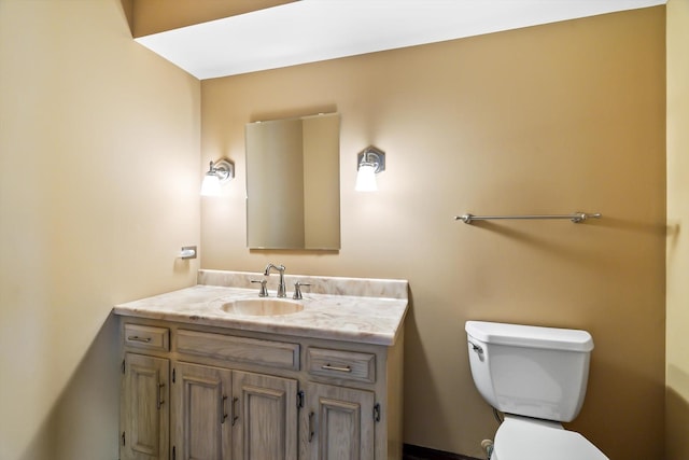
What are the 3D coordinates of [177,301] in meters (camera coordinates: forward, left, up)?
(1.65, 0.89, -0.38)

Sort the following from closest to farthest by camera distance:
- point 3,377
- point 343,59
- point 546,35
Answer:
point 3,377
point 546,35
point 343,59

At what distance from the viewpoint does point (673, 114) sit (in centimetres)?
132

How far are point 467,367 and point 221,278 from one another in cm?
156

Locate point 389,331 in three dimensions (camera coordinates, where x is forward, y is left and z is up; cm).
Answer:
(118, -17, -38)

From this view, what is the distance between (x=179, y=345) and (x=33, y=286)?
605 millimetres

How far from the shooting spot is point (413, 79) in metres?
1.69

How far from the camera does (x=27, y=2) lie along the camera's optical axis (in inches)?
48.3

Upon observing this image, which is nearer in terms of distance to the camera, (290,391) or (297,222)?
(290,391)

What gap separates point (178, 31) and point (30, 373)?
1686 millimetres

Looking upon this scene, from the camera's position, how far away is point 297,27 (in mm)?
1563

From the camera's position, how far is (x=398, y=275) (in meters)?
1.71

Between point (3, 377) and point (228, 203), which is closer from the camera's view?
point (3, 377)

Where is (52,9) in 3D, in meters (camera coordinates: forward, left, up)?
(1.30, 1.23, 0.93)

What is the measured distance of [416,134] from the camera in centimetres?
169

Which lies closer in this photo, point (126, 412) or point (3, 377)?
point (3, 377)

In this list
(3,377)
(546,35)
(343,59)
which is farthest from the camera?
(343,59)

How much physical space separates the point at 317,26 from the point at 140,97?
3.37ft

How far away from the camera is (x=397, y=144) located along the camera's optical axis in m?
1.72

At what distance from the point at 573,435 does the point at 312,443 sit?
39.2 inches

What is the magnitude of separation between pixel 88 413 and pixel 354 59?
2.23 metres

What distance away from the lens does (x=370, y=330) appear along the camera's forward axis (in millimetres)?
1188

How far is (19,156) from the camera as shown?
3.95ft
